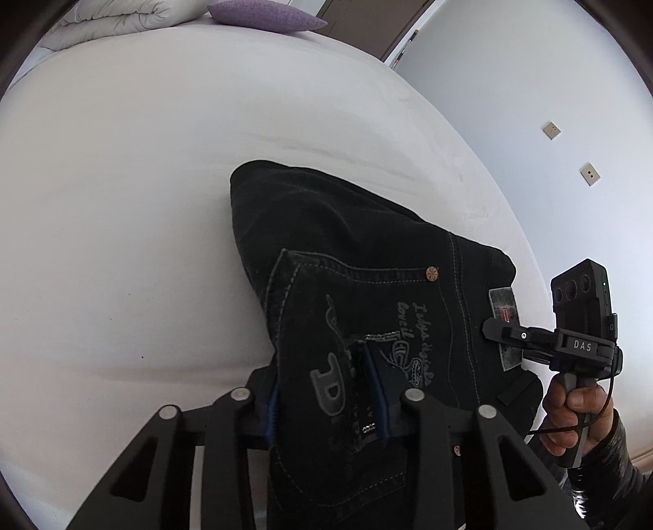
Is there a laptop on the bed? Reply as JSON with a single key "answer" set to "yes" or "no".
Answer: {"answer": "no"}
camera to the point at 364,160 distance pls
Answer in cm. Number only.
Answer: 25.1
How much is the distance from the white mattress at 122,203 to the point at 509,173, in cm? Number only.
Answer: 167.8
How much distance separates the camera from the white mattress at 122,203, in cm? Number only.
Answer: 11.3
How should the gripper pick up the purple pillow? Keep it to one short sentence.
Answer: Pinch it gently by an edge or corner and lift slowly, since it's soft and will deform.
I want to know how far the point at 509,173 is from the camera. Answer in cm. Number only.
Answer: 110.2
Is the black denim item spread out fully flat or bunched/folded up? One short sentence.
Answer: The black denim item is bunched and folded up rather than spread fully flat.
